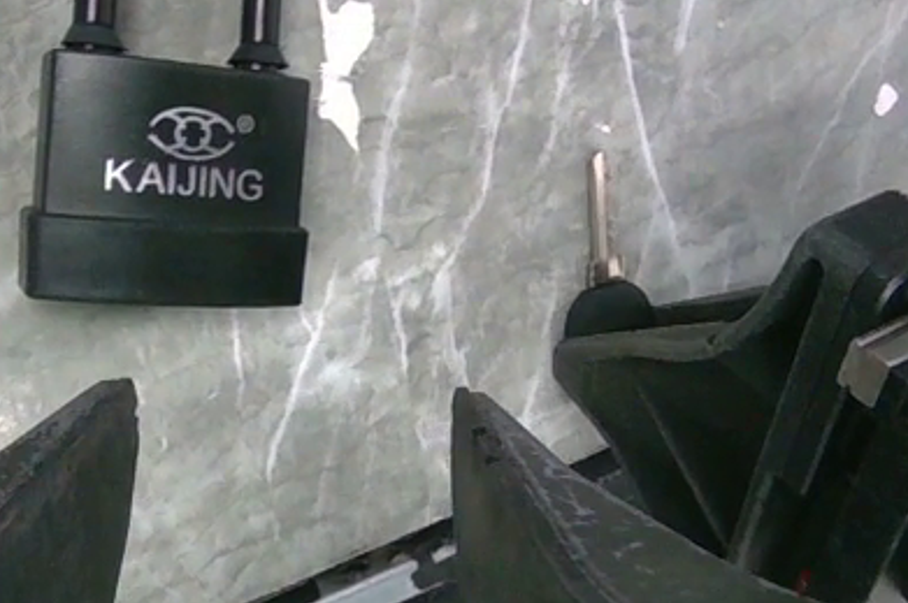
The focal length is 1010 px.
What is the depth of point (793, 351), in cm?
17.5
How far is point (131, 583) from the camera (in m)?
0.235
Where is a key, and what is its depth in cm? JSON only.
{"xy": [614, 307], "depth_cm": 26.7}
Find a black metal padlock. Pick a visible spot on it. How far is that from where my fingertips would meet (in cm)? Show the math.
Where the fingertips would meet: pixel (293, 407), depth ≈ 14.9 cm
Black metal padlock: pixel (161, 223), depth ≈ 19.3 cm
Ahead = object depth - fingertip depth = 19.3 - 14.9 = 4.4 cm
Right of the fingertips ≈ -2.7 cm
Down from the fingertips ≈ -3.0 cm
Straight-line distance = √(ahead² + right² + down²) = √(4.4² + (-2.7)² + (-3.0)²) = 6.0 cm
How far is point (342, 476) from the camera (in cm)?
25.2
